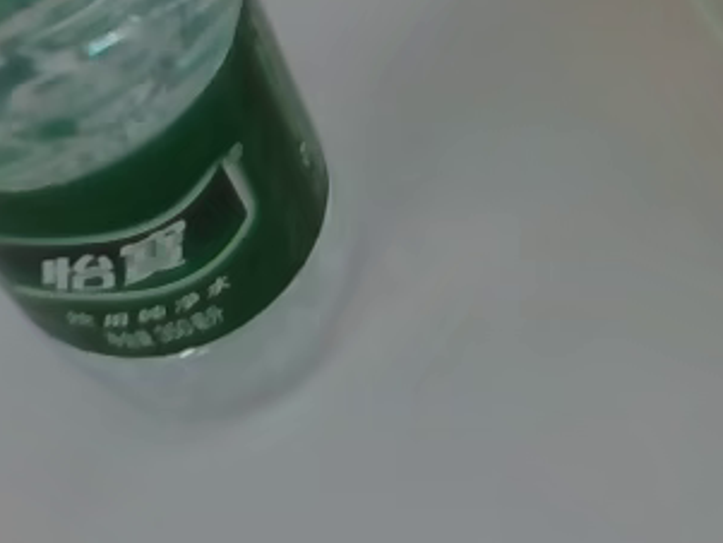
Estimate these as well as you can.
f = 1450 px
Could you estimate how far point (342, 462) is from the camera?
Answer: roughly 255 millimeters
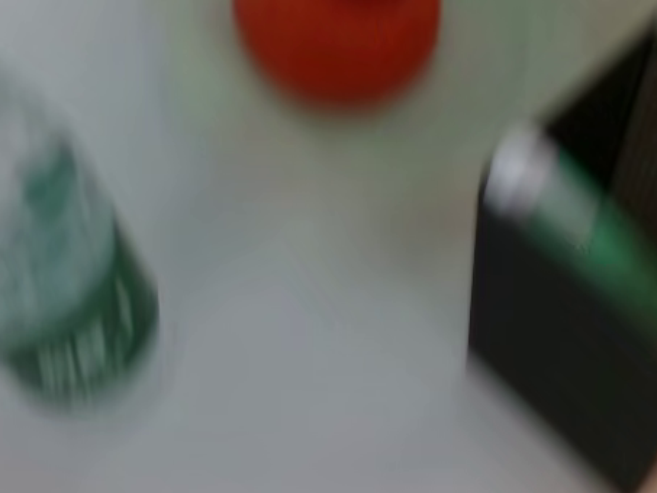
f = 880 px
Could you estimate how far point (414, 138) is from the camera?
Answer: roughly 376 millimeters
